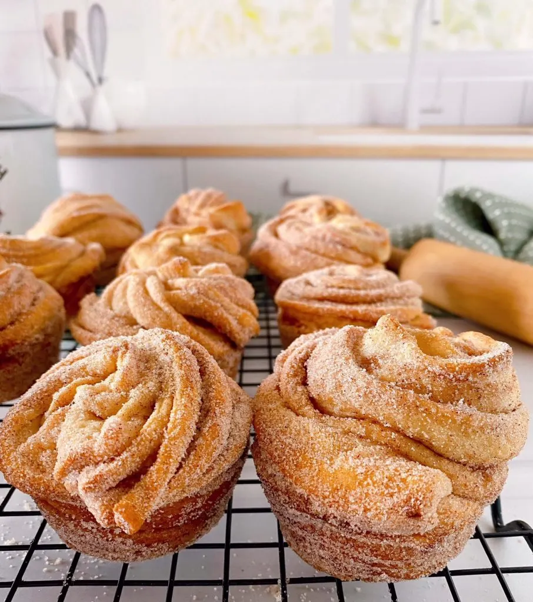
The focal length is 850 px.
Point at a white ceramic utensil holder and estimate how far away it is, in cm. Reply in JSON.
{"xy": [66, 97], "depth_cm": 199.1}
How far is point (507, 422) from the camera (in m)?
1.11
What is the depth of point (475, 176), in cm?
189.5
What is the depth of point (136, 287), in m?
1.34
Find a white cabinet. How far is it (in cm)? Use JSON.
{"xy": [326, 176], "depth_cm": 193.6}
